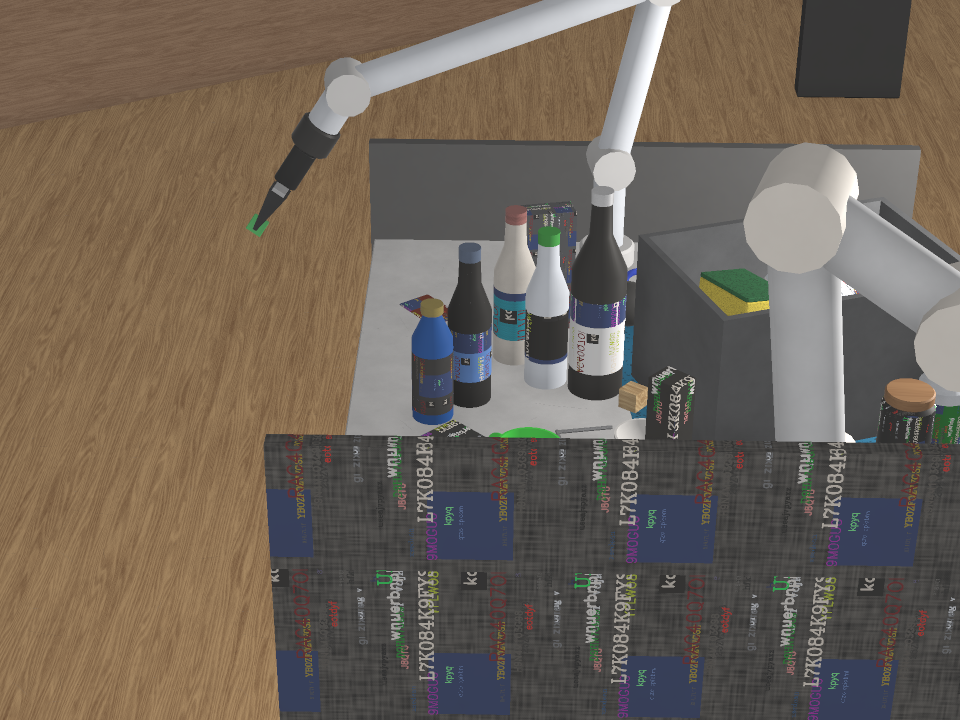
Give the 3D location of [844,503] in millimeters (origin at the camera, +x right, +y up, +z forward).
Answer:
(341, -134, 1751)

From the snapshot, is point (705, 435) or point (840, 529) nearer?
point (840, 529)

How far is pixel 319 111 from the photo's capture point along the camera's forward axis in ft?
9.03

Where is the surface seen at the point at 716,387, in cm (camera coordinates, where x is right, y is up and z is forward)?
(30.2, -3.5, 238.3)

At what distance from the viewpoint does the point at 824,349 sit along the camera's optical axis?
211.2 centimetres

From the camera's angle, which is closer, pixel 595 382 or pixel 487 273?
pixel 595 382

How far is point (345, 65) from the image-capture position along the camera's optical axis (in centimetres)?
273.9

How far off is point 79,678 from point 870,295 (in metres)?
1.85

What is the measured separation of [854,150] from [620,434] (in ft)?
2.63

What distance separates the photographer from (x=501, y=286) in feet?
8.59

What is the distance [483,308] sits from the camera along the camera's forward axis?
250.7 centimetres

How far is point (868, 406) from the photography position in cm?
248.1

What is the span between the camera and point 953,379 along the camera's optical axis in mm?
2031

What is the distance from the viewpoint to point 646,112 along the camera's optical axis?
18.680 feet

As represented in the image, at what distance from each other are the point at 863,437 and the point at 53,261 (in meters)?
2.82

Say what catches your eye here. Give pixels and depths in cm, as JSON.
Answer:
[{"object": "sponge", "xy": [735, 290], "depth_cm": 245.0}]

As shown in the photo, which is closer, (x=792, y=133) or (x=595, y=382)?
(x=595, y=382)

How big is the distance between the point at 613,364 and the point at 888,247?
0.61 m
